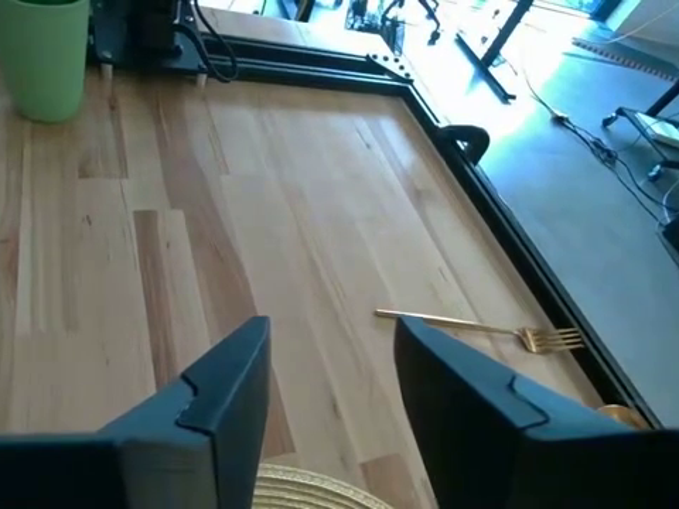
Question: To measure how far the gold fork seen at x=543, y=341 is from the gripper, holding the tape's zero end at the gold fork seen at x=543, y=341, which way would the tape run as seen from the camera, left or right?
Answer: Left

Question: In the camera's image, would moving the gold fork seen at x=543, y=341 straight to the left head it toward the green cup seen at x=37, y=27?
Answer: Yes

